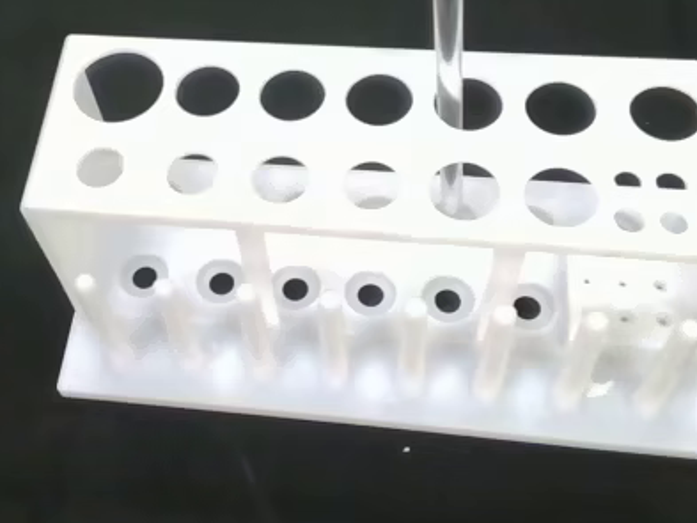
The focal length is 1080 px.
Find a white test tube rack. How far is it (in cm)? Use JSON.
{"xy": [259, 254], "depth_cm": 35.2}
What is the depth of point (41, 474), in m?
0.389
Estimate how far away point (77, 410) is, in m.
0.400
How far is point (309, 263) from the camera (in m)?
0.414
